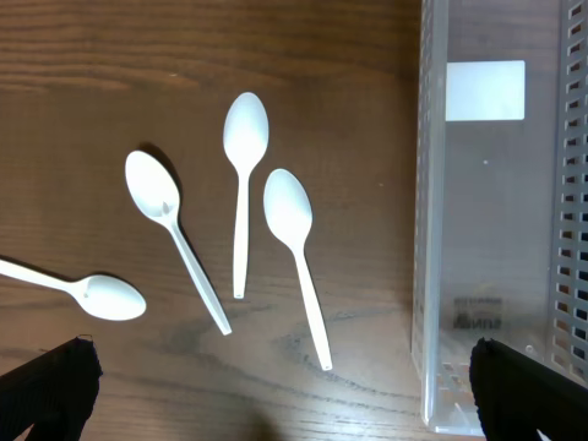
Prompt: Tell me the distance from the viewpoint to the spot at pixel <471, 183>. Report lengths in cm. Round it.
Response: That's 31 cm.

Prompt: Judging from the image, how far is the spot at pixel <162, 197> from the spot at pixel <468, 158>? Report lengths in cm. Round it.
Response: About 25 cm.

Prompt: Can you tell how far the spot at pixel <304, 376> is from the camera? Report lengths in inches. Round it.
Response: Estimated at 13 in.

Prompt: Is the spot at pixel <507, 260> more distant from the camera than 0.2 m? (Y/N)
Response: Y

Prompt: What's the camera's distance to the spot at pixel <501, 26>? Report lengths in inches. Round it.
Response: Looks like 12 in.

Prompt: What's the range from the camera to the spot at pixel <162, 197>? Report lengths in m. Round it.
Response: 0.32 m, roughly.

